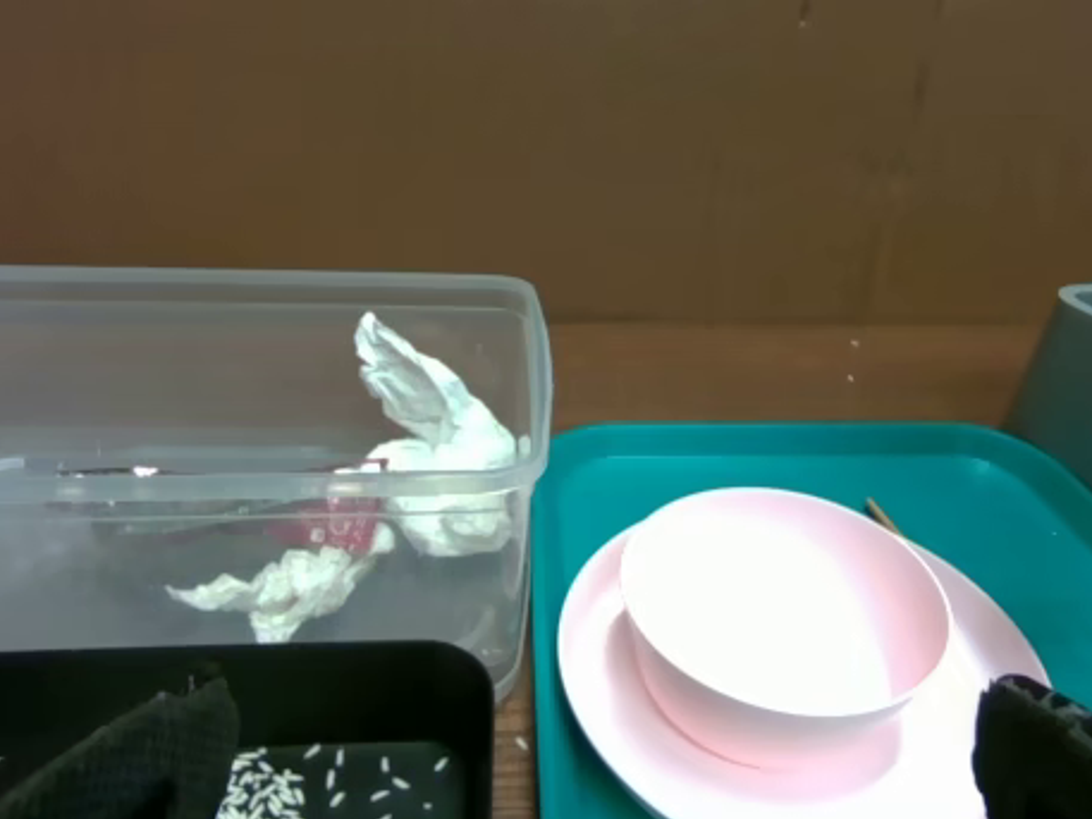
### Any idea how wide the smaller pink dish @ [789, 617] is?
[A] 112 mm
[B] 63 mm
A

